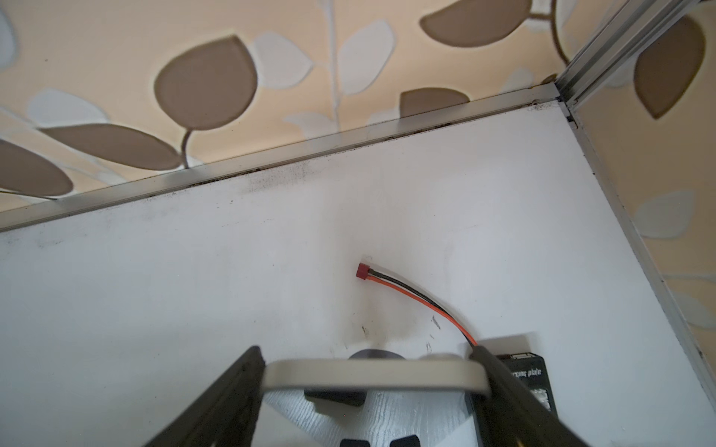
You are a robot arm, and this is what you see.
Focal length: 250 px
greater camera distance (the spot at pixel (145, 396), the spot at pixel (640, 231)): the spot at pixel (640, 231)
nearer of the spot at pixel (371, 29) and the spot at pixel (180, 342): the spot at pixel (371, 29)
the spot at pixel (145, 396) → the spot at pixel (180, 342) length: 5.0 cm
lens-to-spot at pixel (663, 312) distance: 25.0 cm
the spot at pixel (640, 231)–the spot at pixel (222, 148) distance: 53.2 cm
